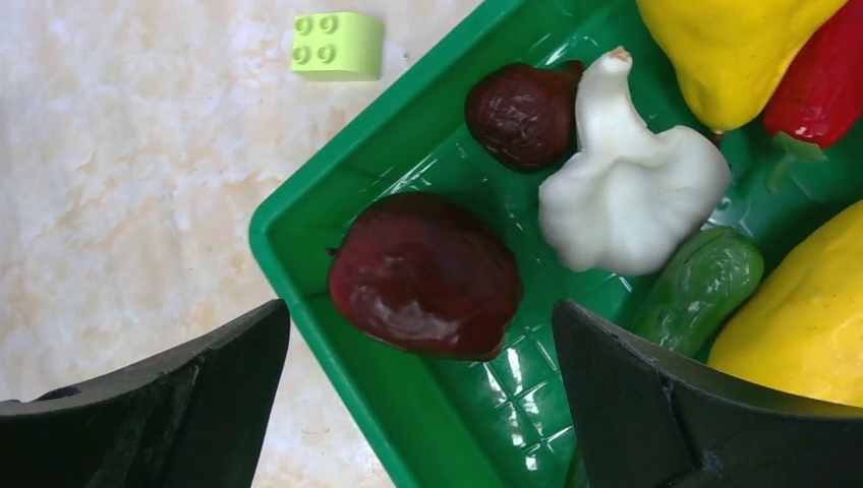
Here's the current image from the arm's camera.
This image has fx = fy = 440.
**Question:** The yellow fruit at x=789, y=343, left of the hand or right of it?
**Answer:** The yellow fruit at x=789, y=343? right.

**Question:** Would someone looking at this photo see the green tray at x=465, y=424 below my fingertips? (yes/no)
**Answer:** Yes.

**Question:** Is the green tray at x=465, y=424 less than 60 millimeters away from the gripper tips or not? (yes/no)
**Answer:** No.

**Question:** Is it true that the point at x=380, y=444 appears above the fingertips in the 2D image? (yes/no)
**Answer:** No.

